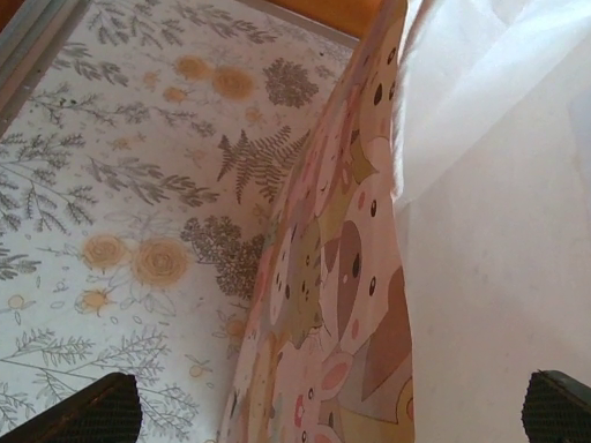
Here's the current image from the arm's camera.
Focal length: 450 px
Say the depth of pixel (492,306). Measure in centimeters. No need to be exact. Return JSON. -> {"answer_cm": 24}
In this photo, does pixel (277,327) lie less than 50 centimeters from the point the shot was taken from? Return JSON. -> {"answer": true}
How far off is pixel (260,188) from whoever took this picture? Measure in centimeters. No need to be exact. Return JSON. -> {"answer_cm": 41}
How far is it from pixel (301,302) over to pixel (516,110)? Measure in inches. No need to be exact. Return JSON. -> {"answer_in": 7}
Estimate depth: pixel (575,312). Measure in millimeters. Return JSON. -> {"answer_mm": 195}
